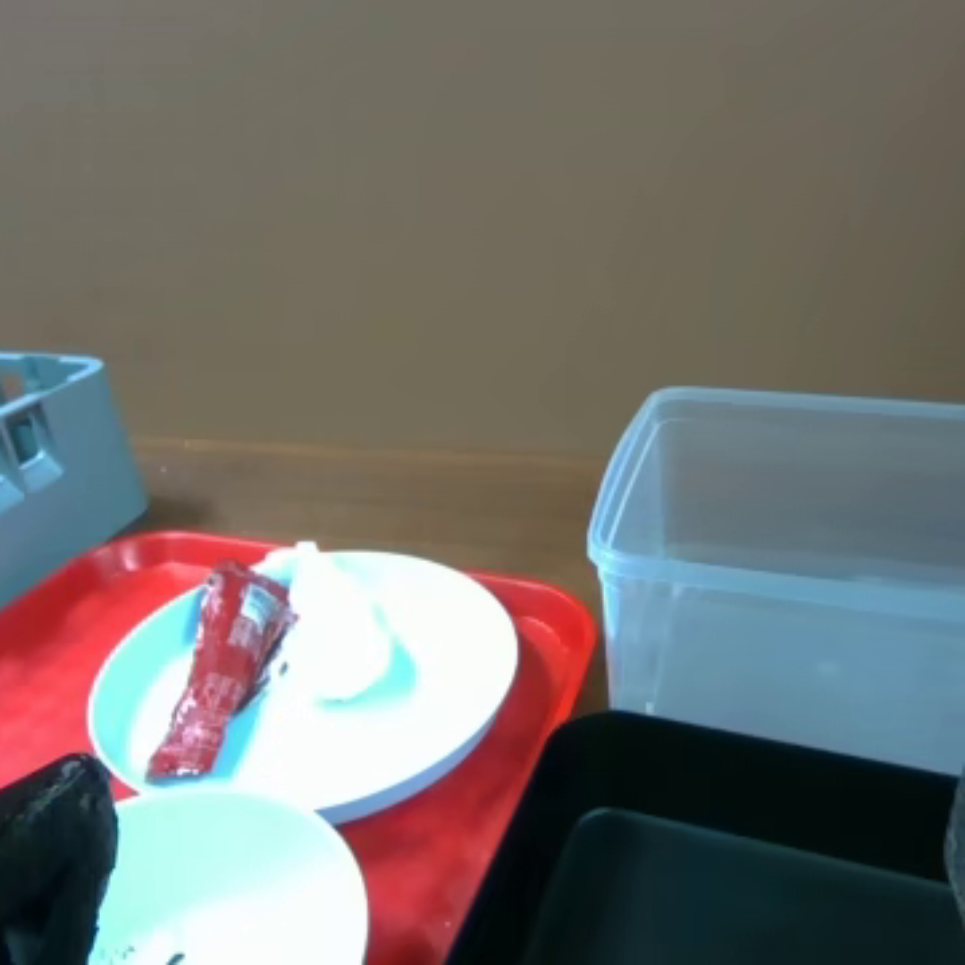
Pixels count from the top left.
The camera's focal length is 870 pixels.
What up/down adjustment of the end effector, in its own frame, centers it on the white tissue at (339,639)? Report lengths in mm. down: 170
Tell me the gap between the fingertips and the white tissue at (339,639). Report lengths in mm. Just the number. 335
